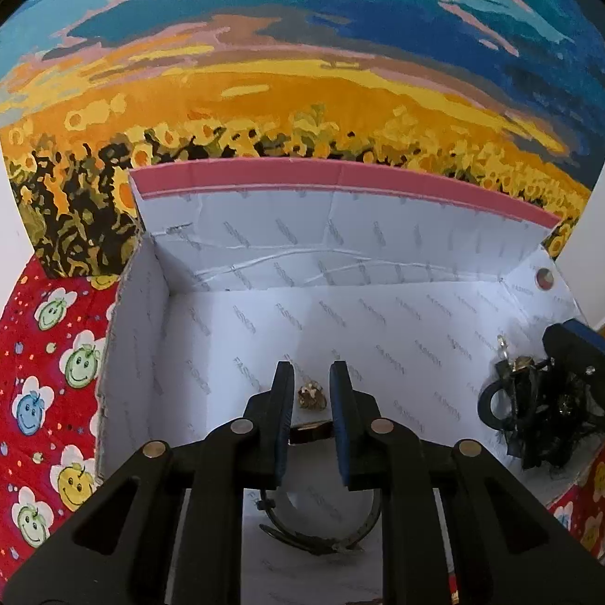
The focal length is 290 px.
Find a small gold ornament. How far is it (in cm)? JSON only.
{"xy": [312, 397], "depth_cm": 13.7}
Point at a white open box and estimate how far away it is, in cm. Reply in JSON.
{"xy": [208, 335], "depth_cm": 15.6}
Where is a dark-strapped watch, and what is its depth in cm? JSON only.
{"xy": [320, 535], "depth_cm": 9.8}
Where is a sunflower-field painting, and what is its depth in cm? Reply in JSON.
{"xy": [273, 116], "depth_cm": 12.3}
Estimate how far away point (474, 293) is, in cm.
20.7
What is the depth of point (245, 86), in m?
0.109
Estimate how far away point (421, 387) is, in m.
0.152
